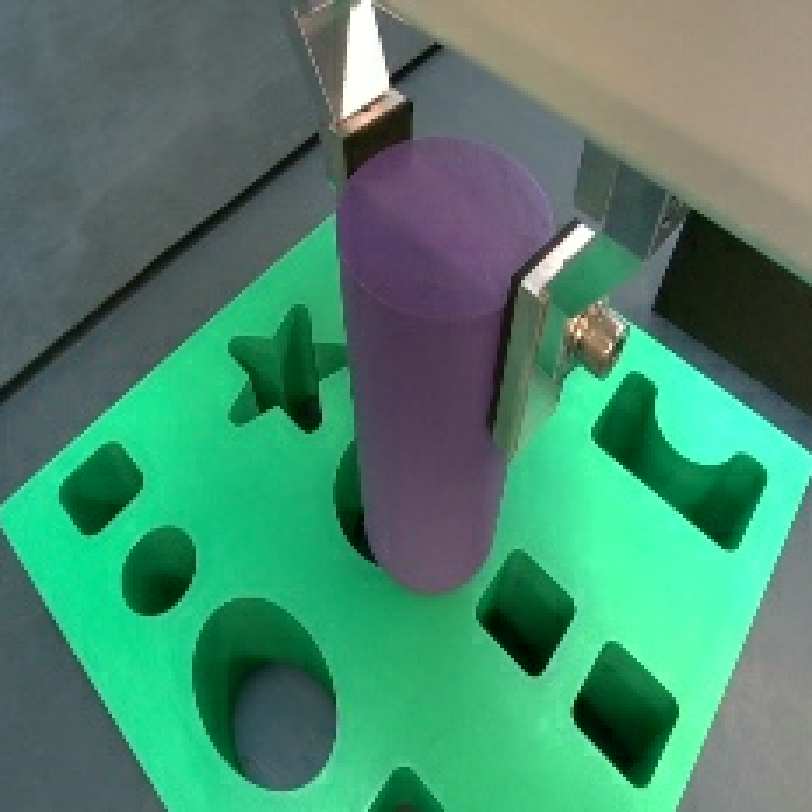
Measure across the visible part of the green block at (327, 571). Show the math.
Physical span ≈ 24.6 cm
Endpoints: (54, 462), (707, 723)
Span in the image = √((707 − 54)² + (723 − 462)²) = 703 px
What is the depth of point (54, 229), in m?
0.30
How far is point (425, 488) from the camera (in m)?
0.14
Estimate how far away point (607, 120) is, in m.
0.06
